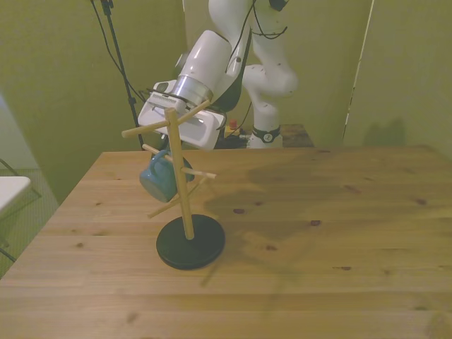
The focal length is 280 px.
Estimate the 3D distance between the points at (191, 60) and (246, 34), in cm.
22.5
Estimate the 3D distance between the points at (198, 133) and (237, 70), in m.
0.255
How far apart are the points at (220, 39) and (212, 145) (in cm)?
23.2
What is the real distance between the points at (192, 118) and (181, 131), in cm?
3.7
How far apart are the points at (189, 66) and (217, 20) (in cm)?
24.0
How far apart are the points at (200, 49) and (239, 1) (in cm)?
22.8
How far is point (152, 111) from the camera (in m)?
0.630
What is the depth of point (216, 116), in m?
0.576
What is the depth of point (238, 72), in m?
0.728
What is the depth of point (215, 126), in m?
0.572
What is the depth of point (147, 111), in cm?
63.6
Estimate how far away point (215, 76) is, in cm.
61.3
